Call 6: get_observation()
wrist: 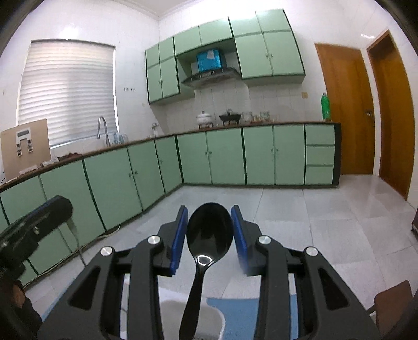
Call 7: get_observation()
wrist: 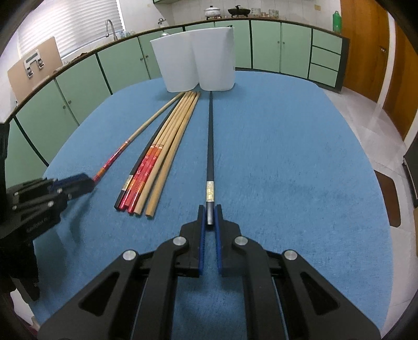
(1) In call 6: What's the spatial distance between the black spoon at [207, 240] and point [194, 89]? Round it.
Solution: 2.6 m
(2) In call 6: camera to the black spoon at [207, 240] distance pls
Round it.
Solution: 0.1 m
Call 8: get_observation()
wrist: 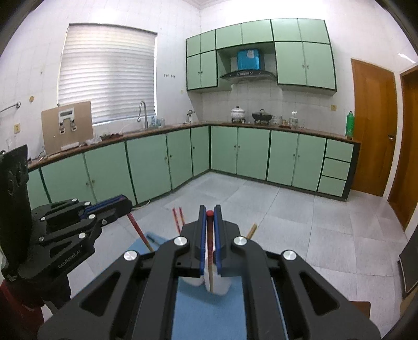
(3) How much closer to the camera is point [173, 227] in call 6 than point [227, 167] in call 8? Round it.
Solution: 2.3 m
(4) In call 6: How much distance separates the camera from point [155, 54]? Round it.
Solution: 2.0 m
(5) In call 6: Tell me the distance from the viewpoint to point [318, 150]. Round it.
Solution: 1.4 m
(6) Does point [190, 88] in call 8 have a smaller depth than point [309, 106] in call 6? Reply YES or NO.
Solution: NO
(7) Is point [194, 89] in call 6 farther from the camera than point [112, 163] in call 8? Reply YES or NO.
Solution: YES
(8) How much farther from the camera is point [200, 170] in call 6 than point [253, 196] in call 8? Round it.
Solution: 0.3 m
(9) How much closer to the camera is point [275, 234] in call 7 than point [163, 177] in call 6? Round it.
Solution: 1.8 m
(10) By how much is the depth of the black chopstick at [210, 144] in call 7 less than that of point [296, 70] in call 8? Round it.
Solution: 1.3 m
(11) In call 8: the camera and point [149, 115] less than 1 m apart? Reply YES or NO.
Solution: NO
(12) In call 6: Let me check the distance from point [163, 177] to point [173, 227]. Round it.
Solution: 1.9 m
